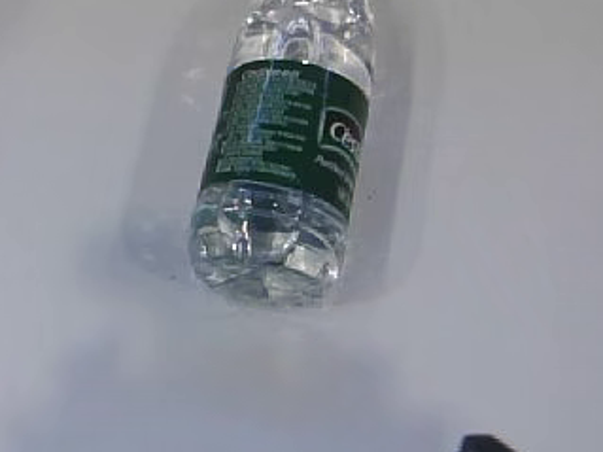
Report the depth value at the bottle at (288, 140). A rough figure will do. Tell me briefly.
349 mm.
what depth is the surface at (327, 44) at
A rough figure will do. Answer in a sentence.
It's about 371 mm away.
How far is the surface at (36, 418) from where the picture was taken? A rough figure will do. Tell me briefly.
Roughly 369 mm.
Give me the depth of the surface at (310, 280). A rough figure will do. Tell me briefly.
Estimated at 350 mm.
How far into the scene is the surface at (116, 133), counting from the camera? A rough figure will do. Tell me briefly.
Looks like 421 mm.
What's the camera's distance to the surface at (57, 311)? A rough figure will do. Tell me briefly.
Estimated at 388 mm.
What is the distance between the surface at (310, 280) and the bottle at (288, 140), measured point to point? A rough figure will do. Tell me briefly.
About 53 mm.
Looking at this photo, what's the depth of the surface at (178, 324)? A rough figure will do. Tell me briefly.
Depth: 383 mm.
